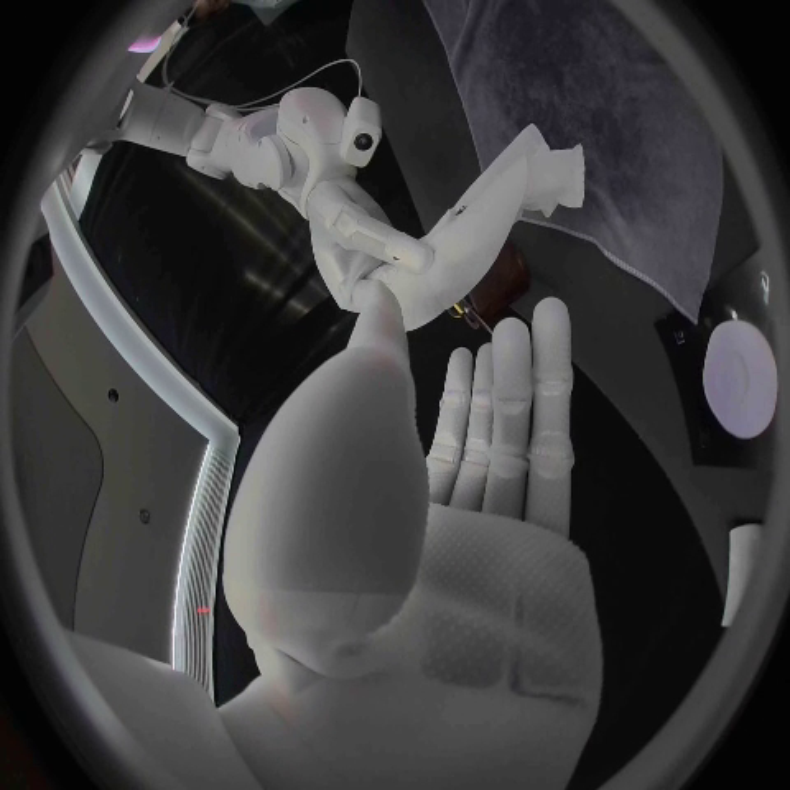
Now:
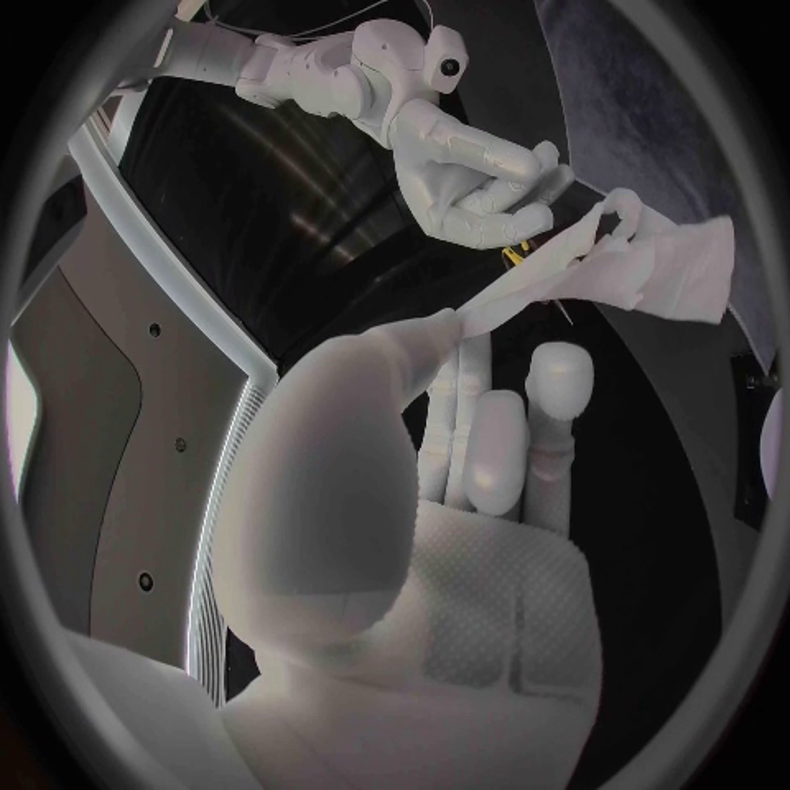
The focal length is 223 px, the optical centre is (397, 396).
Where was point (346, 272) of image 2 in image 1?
[301, 325]
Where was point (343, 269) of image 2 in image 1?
[298, 322]
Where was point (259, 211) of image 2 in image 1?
[213, 270]
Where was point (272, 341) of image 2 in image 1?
[231, 402]
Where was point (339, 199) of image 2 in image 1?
[291, 254]
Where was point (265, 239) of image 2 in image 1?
[220, 298]
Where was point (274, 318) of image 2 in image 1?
[231, 378]
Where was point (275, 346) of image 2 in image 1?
[234, 407]
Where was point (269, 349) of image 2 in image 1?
[228, 410]
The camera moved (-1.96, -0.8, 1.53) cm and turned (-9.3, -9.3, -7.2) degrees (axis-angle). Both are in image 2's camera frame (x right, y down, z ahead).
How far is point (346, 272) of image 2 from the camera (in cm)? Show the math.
Match in image 1: (301, 325)
Lens distortion: too large to triangulate
Estimated depth ≈ 111.5 cm
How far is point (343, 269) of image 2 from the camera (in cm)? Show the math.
Match in image 1: (298, 322)
Lens distortion: too large to triangulate
Estimated depth ≈ 110.1 cm
